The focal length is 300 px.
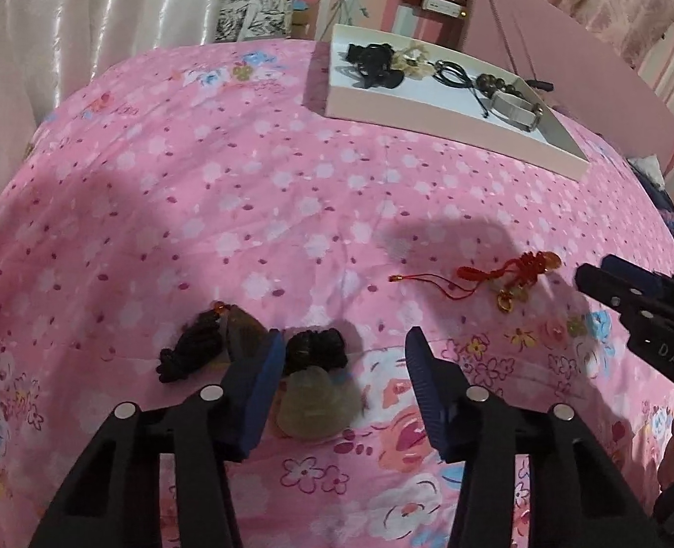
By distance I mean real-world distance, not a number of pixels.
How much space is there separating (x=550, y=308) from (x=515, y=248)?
5.3 cm

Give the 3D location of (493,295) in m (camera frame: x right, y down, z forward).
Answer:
(0.100, 0.015, 0.176)

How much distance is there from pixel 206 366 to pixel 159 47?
2.009 feet

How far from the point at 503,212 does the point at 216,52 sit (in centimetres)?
39.1

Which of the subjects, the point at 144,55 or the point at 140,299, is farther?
the point at 144,55

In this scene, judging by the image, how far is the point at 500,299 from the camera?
176mm

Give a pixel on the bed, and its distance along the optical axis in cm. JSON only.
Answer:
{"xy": [246, 184], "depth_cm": 19.1}

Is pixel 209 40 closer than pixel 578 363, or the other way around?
pixel 578 363

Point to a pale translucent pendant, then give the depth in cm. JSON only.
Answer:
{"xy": [318, 410], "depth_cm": 12.7}

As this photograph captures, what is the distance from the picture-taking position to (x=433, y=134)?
0.26m

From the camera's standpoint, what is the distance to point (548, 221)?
229mm

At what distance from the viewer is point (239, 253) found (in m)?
0.17

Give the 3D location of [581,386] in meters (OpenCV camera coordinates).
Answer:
(0.166, 0.080, 0.147)

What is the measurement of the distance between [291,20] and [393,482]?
90.6 centimetres

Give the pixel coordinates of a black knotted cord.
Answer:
(315, 349)

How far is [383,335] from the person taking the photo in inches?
6.05

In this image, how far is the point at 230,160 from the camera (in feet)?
0.65

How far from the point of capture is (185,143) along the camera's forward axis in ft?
0.65

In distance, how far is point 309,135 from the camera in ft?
0.75

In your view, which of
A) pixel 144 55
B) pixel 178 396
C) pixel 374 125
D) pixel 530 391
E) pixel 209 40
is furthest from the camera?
pixel 209 40
